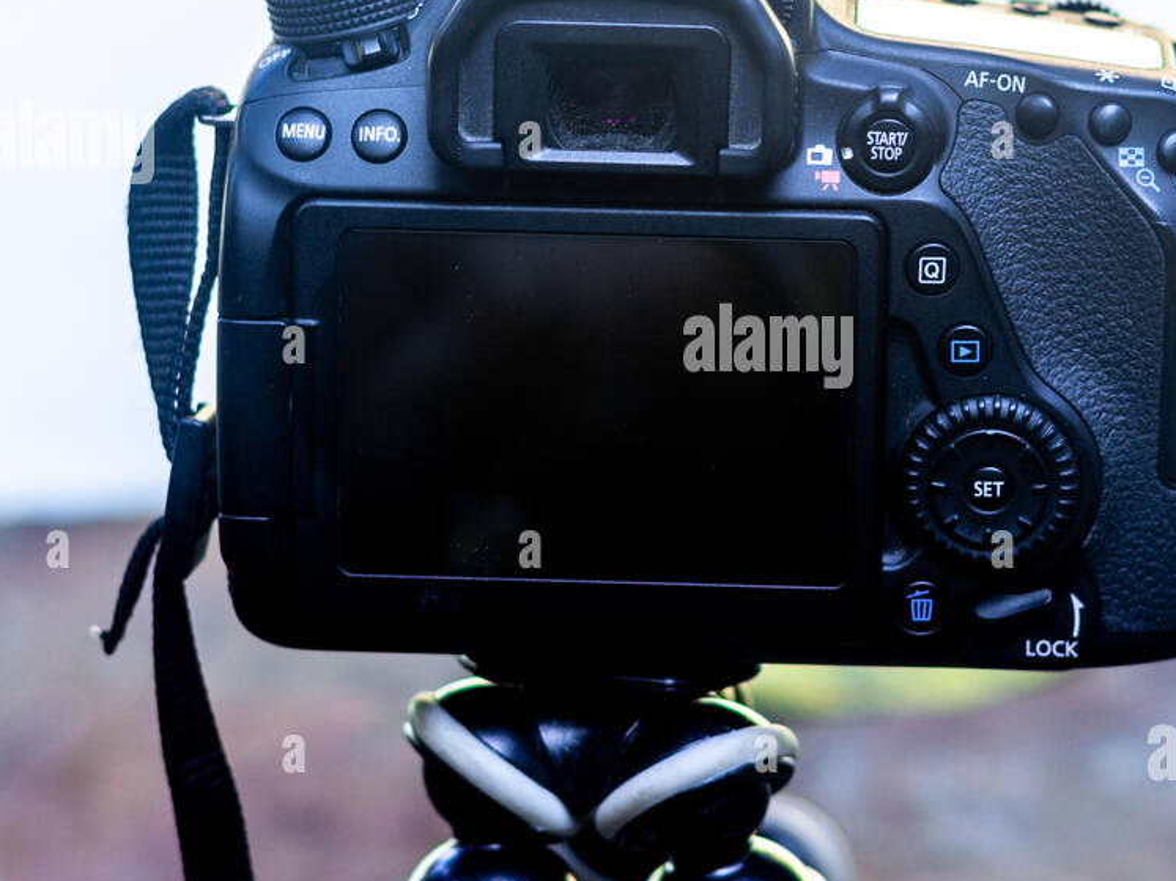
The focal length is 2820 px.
Need depth of the flexible tripod from the camera.
Options: 42.1 centimetres | 22.2 centimetres
Answer: 42.1 centimetres
Give me the range from the camera to the camera strap at (183, 552).
Options: 39.4 centimetres | 18.1 centimetres
Answer: 39.4 centimetres
From this photo, how wide is the control dial at (992, 479)?
Answer: 2.5 centimetres
